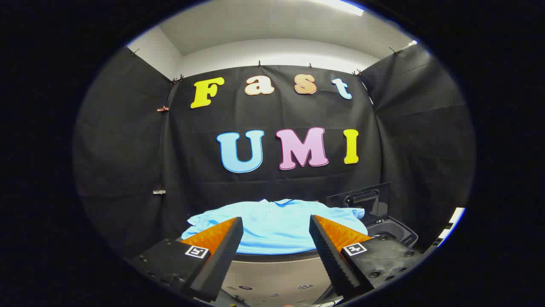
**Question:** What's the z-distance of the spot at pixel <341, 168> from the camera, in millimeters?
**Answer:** Estimated at 967 mm.

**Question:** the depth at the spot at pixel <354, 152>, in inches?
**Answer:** About 38.8 in.

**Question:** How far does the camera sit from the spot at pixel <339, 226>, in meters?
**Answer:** It's 0.107 m away.

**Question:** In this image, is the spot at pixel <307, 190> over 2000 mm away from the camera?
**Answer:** No.

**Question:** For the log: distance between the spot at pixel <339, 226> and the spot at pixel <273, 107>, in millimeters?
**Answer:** 973 mm or so.

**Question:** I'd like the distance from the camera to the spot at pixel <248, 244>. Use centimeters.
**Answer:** I'd say 21.4 cm.

